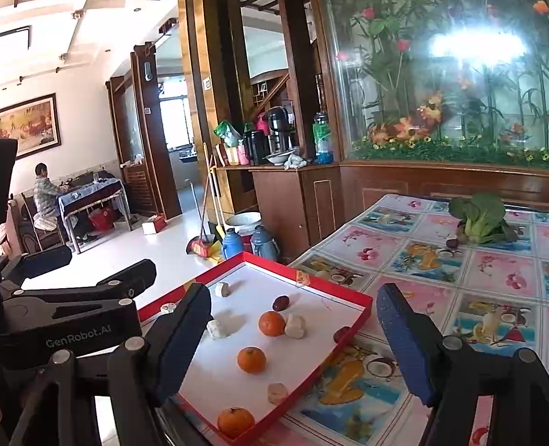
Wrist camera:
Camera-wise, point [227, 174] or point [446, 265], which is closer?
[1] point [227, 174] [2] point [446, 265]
[2] point [446, 265]
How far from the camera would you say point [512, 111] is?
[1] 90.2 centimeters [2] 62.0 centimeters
[1] 90.2 centimeters
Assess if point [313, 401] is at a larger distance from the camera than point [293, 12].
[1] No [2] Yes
[1] No
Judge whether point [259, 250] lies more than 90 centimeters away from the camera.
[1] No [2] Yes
[2] Yes
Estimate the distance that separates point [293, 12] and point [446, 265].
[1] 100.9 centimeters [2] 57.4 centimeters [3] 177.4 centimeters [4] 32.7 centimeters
[3] 177.4 centimeters
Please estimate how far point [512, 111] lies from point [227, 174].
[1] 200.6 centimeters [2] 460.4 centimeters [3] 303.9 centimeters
[1] 200.6 centimeters
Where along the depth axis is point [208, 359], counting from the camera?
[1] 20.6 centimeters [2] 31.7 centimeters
[2] 31.7 centimeters
